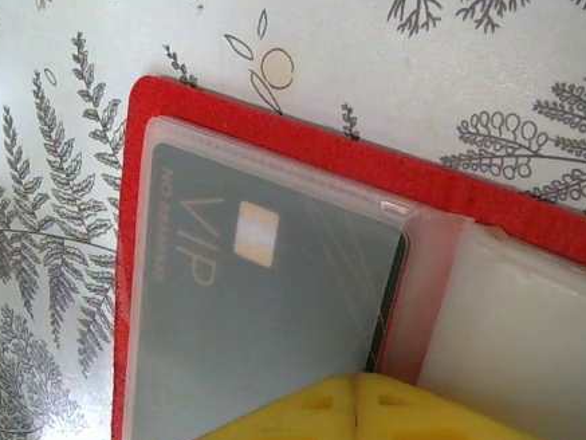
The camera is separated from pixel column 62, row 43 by 12.8 centimetres.
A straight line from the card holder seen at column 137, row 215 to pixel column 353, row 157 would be 5.3 centimetres long.
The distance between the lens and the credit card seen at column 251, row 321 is 10.3 centimetres.
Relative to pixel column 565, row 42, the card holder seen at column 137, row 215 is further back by 4.7 centimetres.
